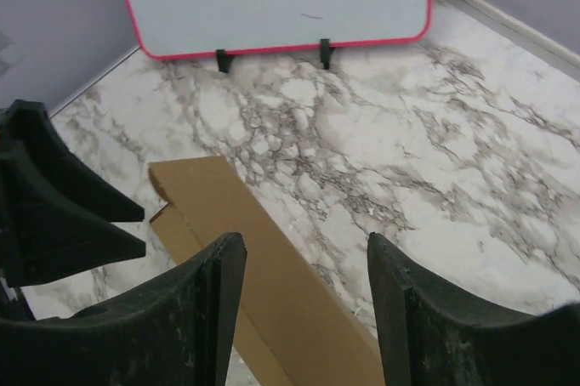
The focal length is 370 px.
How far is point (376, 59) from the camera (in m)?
0.518
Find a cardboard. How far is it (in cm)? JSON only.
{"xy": [306, 347], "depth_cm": 22.8}
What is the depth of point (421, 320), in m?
0.070
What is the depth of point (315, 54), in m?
0.538
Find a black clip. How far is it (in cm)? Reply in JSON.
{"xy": [224, 58], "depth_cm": 53.0}
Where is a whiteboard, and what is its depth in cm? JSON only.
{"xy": [194, 20], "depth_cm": 51.9}
